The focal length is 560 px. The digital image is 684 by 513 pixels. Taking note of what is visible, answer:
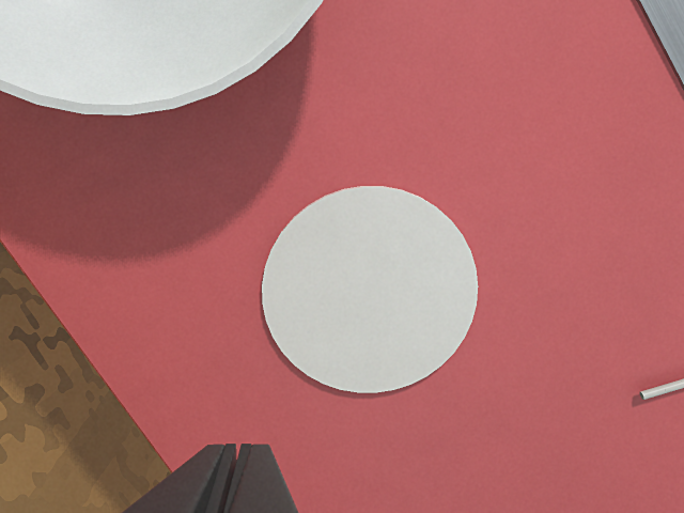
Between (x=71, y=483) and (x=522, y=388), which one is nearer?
(x=522, y=388)

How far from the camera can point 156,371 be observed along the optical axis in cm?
24.2

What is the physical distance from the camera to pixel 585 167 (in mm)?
225

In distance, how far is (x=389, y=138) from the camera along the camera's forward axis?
22.0 centimetres

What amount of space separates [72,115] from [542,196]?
18.8 cm

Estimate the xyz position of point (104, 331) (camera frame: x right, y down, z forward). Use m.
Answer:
(-0.101, 0.032, 0.237)

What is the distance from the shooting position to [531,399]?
0.250 m

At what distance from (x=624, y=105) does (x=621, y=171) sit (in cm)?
2.6

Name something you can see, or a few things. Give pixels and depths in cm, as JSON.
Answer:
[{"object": "coaster", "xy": [369, 289], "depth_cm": 23.1}]

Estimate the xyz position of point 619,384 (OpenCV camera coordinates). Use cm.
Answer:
(12.4, 5.7, 25.0)

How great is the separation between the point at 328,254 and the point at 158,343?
83mm

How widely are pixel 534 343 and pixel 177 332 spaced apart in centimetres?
15.4

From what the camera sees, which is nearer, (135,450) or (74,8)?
(74,8)

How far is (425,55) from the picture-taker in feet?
0.698

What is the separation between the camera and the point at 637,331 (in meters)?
0.244

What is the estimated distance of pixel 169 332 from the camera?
23.8 centimetres

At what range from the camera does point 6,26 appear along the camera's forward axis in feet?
0.601

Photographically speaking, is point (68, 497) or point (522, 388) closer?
point (522, 388)
